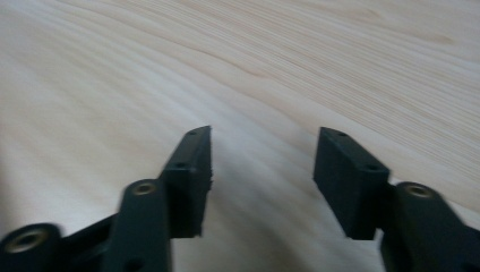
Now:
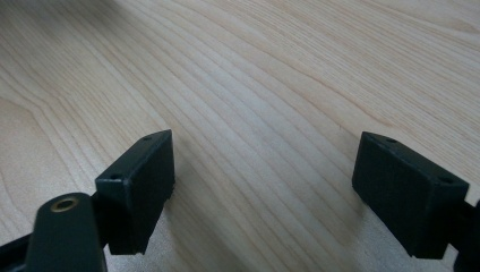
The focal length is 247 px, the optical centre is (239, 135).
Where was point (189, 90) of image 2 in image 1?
[95, 78]
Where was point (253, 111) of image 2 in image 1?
[152, 86]
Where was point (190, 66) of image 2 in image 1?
[95, 59]
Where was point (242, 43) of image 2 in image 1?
[141, 33]
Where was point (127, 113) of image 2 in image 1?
[38, 107]
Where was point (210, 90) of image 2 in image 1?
[113, 75]
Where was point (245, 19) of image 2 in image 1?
[143, 13]
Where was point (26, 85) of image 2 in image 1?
out of view
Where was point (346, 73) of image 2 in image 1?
[231, 43]
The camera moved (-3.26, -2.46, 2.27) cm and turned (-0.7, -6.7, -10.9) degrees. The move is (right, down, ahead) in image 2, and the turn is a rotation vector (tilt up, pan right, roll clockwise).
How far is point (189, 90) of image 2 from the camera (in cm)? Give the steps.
Match in image 1: (95, 78)
Lens distortion: small
With the camera's turn undone = (95, 78) rotated by (0.7, 6.7, 10.9) degrees = (143, 56)
Shift in x = 143 - 189 = -46 px
Pixels from centre = 143 - 239 = -96 px
Depth = (focal length * move right - pixels from centre * move ahead) / shift = (247 * (-3.26) - (-96) * 2.27) / (-46) = (-805.22 - (-217.92)) / (-46) = -587.3 / (-46) = 12.8 cm
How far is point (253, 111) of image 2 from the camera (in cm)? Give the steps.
Match in image 1: (152, 86)
Lens distortion: small
With the camera's turn undone = (152, 86) rotated by (0.7, 6.7, 10.9) degrees = (194, 72)
Shift in x = 194 - 253 = -59 px
Pixels from centre = 194 - 239 = -45 px
Depth = (focal length * move right - pixels from centre * move ahead) / shift = (247 * (-3.26) - (-45) * 2.27) / (-59) = (-805.22 - (-102.15)) / (-59) = -703.07 / (-59) = 11.9 cm
